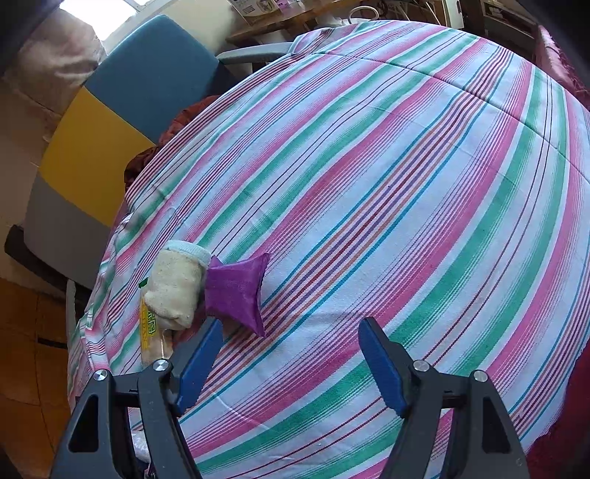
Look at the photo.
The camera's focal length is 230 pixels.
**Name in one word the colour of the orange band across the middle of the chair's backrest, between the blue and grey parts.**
Yellow

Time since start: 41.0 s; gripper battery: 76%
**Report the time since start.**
41.0 s

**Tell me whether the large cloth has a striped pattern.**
Yes, it is striped.

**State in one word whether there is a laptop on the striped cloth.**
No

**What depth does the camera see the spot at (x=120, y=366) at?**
Roughly 22.9 cm from the viewpoint.

